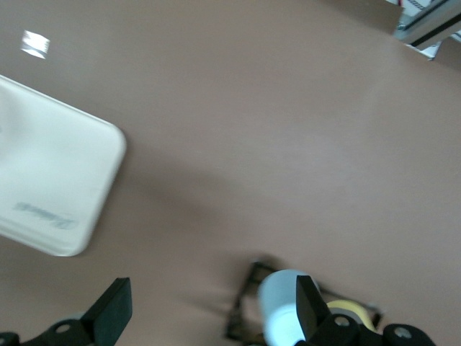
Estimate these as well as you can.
The lateral move that lines the hand up with the rack at (243, 306) is 2.7 centimeters to the right.
In the pointing direction, the distance still to close between the jaws and the rack at (243, 306) is 27.0 centimeters.
For pointing at the blue cup at (284, 313), the required shift in the wrist image is down.
The horizontal offset in the image from the tool tip to the blue cup at (284, 313) is 6.3 centimeters to the right.
The remaining forward travel before the fingers are even with the blue cup at (284, 313) is 11.5 centimeters.
